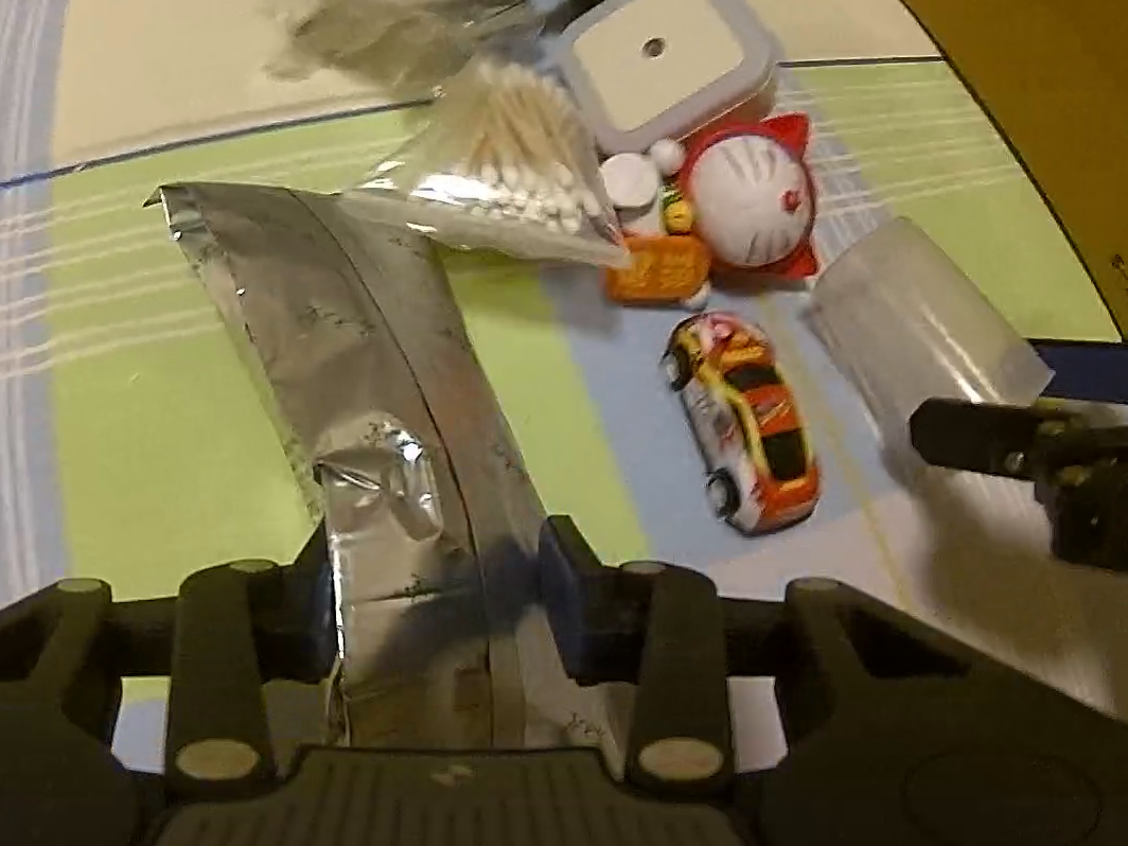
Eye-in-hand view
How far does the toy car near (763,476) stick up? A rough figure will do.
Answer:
around 23 millimetres
